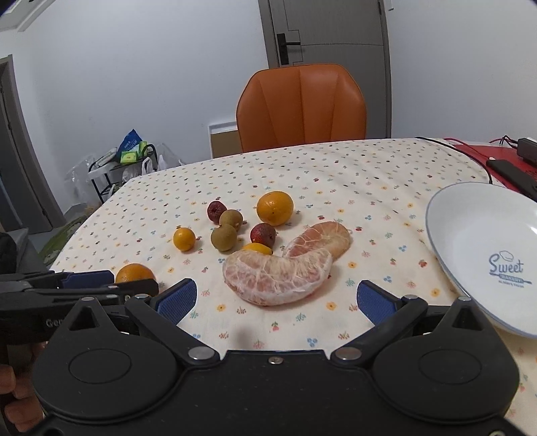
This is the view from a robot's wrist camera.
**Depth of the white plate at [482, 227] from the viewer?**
around 20.7cm

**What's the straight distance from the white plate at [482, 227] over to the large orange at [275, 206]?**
around 23.7cm

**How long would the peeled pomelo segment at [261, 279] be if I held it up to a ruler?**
around 8.3cm

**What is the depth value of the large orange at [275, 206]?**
around 26.4cm

